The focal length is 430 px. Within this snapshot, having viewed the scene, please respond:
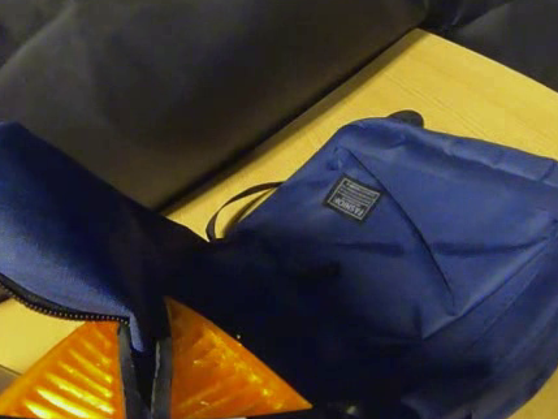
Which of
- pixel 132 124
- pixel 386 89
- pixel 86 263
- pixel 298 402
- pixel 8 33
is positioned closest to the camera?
pixel 298 402

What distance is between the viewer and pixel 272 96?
446 mm

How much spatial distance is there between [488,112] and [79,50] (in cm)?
39.5

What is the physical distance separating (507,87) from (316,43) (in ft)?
0.708

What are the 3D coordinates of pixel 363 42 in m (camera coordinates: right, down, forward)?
(0.108, -0.208, 0.441)

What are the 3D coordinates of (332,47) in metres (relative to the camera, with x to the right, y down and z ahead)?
(0.067, -0.194, 0.425)

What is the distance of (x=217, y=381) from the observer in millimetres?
101

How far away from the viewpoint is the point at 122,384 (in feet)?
0.302

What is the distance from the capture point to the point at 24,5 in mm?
255

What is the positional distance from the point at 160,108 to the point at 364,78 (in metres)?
0.252

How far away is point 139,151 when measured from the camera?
16.47 inches

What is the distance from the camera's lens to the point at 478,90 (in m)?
0.386

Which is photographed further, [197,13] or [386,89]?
[386,89]

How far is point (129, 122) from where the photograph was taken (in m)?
0.385

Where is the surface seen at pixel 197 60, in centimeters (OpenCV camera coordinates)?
(-7.3, -15.9, 36.4)

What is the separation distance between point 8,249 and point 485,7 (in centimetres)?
61.7

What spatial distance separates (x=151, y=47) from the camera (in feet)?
1.098

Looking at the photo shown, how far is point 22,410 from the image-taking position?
74mm

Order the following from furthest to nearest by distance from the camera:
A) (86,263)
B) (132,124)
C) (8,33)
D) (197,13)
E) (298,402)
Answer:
(132,124), (197,13), (8,33), (86,263), (298,402)

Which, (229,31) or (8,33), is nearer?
(8,33)

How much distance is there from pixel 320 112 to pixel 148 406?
452 millimetres

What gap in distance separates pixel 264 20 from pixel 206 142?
0.168 metres
